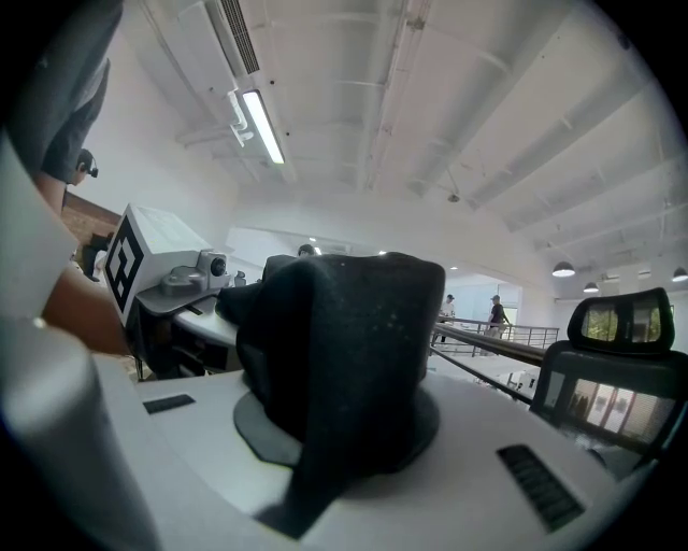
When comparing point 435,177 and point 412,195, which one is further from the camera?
point 412,195

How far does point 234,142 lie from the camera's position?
1.99 meters

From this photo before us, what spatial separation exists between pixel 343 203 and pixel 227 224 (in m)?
2.62

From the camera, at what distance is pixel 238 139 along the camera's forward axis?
149.7cm

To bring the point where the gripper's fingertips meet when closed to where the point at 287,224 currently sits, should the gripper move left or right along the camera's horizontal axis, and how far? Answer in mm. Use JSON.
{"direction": "left", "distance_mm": 1181}

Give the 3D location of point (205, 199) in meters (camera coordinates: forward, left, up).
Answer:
(2.371, 2.624, 1.394)

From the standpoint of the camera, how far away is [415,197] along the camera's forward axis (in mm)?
3328

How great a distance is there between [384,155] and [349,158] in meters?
0.64

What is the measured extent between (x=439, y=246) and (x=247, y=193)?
457.5cm

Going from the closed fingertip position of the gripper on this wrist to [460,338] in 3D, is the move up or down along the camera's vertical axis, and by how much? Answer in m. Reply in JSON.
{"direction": "down", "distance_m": 0.412}

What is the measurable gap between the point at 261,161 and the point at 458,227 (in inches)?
176.86

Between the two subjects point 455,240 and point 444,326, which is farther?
point 455,240

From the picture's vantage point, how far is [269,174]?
300.9 cm

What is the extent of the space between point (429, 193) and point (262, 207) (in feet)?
12.02

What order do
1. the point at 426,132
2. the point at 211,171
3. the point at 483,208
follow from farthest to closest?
the point at 483,208 > the point at 211,171 > the point at 426,132

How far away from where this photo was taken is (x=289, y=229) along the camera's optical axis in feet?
10.59

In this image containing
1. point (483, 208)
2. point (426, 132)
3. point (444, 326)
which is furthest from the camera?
point (483, 208)

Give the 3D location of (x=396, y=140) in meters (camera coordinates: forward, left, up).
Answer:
(2.076, -0.819, 2.092)

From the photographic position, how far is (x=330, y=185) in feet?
10.83

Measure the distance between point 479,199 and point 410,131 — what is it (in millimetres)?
2410

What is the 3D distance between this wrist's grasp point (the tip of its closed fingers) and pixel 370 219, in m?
3.48

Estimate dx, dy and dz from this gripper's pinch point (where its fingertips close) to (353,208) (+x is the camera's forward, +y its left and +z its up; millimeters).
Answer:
(3203, -198, 1432)

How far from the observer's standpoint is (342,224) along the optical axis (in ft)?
10.79

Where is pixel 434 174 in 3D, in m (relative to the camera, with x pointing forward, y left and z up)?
(2.561, -1.713, 1.856)

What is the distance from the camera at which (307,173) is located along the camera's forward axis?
3.06 metres

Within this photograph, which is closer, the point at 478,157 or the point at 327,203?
the point at 478,157

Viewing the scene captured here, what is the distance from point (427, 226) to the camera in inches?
132.62
